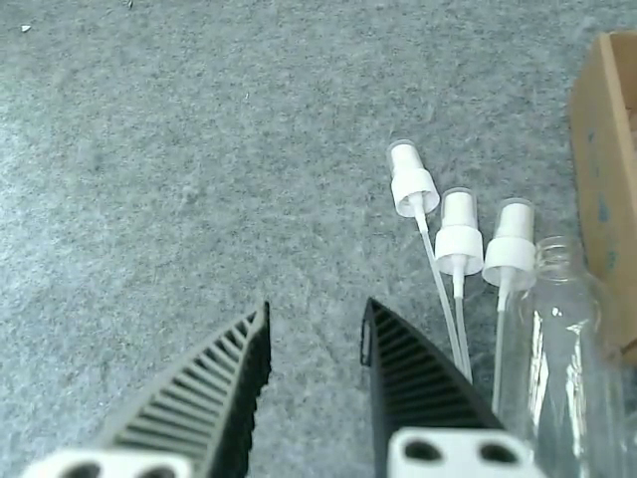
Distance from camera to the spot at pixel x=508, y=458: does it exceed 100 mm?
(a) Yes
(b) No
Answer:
(b) No
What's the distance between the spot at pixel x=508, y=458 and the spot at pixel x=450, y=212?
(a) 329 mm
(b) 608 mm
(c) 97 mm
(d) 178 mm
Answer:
(d) 178 mm
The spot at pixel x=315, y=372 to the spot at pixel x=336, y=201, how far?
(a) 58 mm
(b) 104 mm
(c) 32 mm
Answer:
(b) 104 mm
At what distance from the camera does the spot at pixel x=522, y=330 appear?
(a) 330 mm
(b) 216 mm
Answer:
(b) 216 mm
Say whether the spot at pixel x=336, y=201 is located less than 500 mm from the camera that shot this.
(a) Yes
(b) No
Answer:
(a) Yes
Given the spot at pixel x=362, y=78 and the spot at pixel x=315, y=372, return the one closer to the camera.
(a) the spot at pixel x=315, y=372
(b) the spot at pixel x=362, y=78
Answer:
(a) the spot at pixel x=315, y=372
